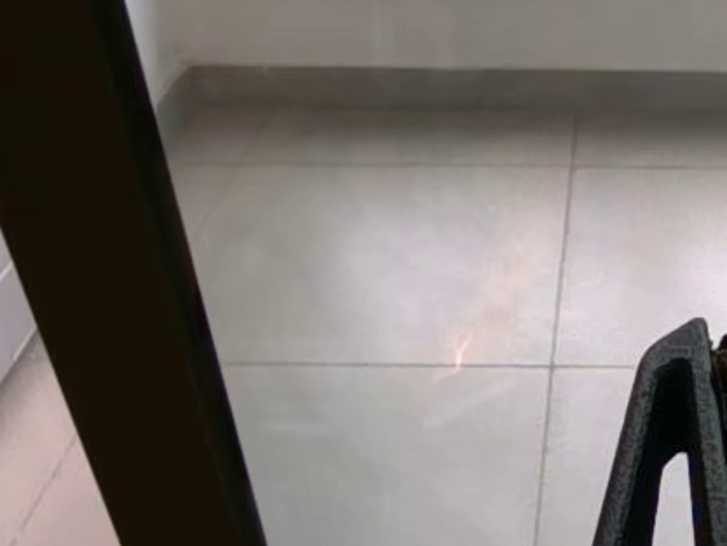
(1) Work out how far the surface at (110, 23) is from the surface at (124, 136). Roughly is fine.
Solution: about 53 millimetres
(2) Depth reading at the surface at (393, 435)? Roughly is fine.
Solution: about 705 millimetres
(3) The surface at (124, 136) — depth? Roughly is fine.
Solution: about 577 millimetres
